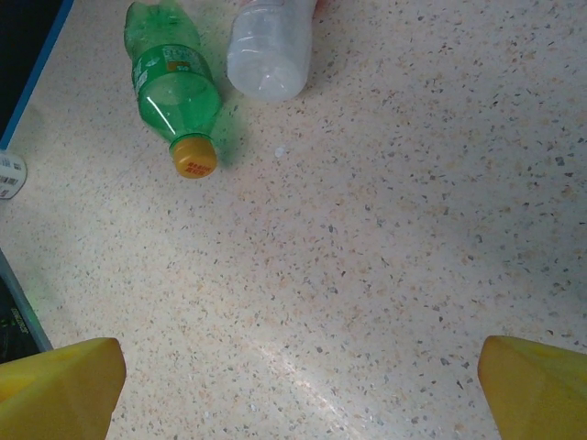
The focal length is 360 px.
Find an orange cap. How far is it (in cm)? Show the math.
Position in the image: (194, 155)
Opposite edges: (174, 164), (214, 150)
Size in pixels = sqrt((214 - 174)^2 + (164 - 150)^2) = 42 px
Physical size ≈ 2.8 cm
Distance = focal length * physical size / size in pixels = 360 * 2.8 / 42 = 24.0 cm
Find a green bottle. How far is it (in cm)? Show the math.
Position in the image: (178, 98)
Opposite edges: (138, 100), (210, 75)
Size in pixels = sqrt((210 - 138)^2 + (100 - 75)^2) = 76 px
Physical size ≈ 5.6 cm
Distance = focal length * physical size / size in pixels = 360 * 5.6 / 76 = 26.5 cm
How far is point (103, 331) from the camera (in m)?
0.324
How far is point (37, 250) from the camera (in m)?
0.416
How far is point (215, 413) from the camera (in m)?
0.245
